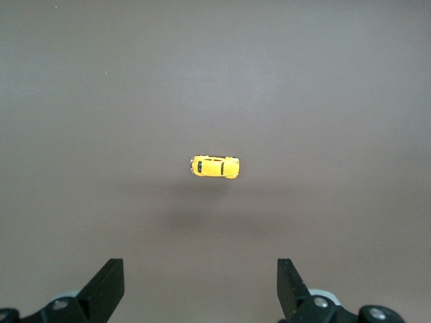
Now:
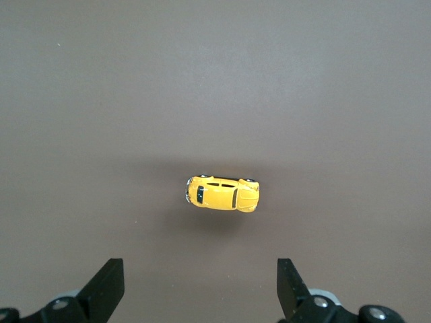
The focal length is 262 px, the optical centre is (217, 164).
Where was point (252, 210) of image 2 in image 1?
[235, 177]
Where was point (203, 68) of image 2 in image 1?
[199, 84]
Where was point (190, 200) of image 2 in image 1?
[193, 172]
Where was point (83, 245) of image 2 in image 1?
[120, 208]
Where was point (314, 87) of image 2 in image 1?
[271, 94]
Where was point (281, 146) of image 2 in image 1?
[252, 133]
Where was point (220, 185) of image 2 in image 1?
[212, 160]
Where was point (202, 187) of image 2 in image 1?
[201, 162]
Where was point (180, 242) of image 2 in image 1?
[187, 202]
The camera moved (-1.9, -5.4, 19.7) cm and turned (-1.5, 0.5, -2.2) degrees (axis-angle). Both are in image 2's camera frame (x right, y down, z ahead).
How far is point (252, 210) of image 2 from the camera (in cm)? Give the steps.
Match in image 1: (235, 177)
Lens distortion: small
With the camera's turn undone = (235, 177) rotated by (1.5, -0.5, 2.2) degrees = (232, 171)
Shift in y = 171 - 210 = -39 px
Pixels from centre = 171 - 164 = 7 px
Depth = (focal length × move down - pixels from centre × move ahead) / shift = (262 × (-5.4) - 7 × 19.7) / (-39) = (-1414.8 - 137.9) / (-39) = -1552.7 / (-39) = 39.8 cm
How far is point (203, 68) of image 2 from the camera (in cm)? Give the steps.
Match in image 1: (199, 84)
Lens distortion: small
With the camera's turn undone = (199, 84) rotated by (1.5, -0.5, 2.2) degrees = (200, 76)
Shift in y = 76 - 68 = 8 px, too small to triangulate
Estimated depth ≈ 37.2 cm
